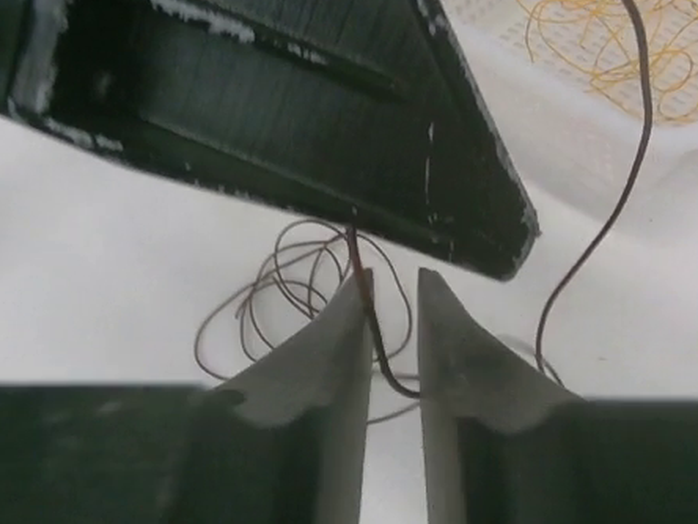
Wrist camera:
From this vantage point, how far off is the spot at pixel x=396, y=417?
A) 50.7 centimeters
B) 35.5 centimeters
B

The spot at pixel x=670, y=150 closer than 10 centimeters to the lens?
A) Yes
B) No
B

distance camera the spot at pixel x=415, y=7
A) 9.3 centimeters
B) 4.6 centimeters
A

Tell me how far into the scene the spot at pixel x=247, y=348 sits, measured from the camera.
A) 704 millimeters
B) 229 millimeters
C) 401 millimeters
C

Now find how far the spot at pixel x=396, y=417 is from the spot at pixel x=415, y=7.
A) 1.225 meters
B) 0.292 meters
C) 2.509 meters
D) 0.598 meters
B

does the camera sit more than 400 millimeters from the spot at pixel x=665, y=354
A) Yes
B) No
B

